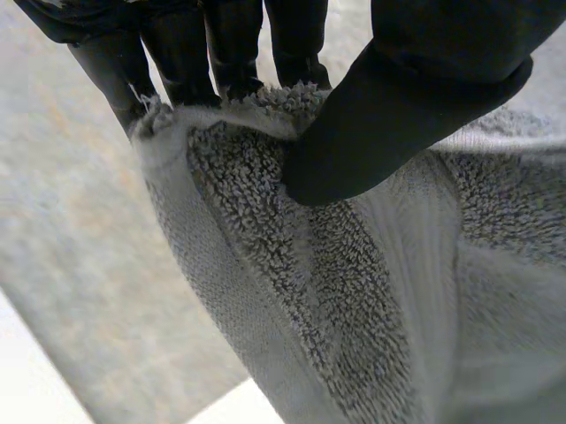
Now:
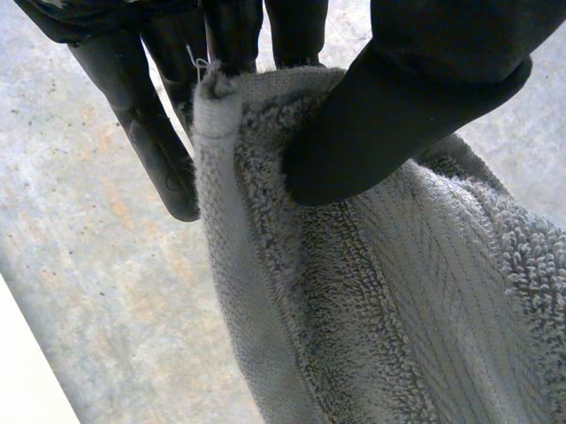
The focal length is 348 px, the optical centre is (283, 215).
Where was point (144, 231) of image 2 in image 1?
[87, 141]
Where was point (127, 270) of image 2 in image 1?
[71, 181]
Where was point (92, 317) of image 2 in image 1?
[34, 228]
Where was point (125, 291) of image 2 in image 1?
[69, 203]
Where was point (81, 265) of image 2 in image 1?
[19, 174]
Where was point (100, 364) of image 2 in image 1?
[46, 274]
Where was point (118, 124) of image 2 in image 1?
hidden
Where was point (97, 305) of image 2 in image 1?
[39, 216]
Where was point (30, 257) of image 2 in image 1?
out of view
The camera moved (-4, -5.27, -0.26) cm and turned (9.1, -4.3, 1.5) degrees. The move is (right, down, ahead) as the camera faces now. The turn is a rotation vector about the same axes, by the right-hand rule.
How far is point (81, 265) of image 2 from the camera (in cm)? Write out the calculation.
Same point in image 1: (19, 174)
Lens distortion: small
Without the rotation = (19, 174) rotated by (-9.1, 4.3, -1.5) degrees = (59, 236)
Shift in y = 236 - 265 = -29 px
Pixels from centre = 236 - 215 = 21 px
Depth = (focal length · move down - pixels from centre · move ahead) / shift = (348 · (-5.27) - 21 · (-0.26)) / (-29) = (-1833.96 - (-5.46)) / (-29) = -1828.5 / (-29) = 63.1 cm
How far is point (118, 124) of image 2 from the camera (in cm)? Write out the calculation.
Same point in image 1: hidden, so can't triangulate
Depth ≈ 67.6 cm
